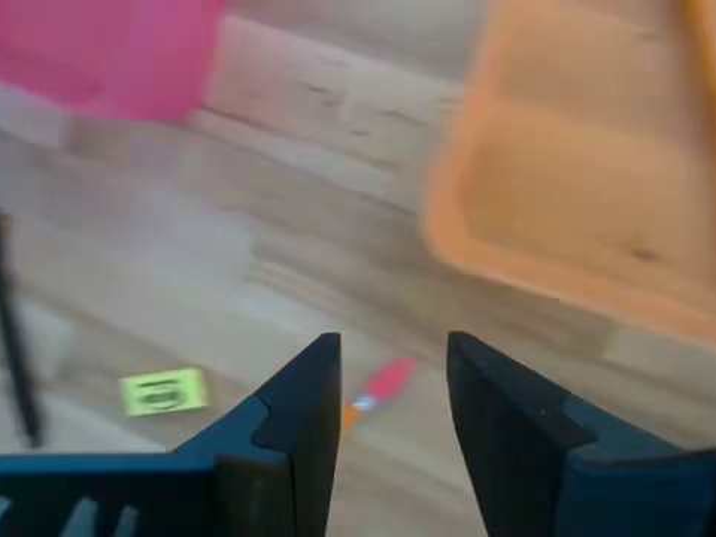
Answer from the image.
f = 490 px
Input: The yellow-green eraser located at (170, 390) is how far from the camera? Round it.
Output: Around 25 centimetres.
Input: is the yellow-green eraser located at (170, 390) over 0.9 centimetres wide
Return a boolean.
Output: True
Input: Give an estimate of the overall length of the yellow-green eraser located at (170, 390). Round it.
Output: Around 5 centimetres.
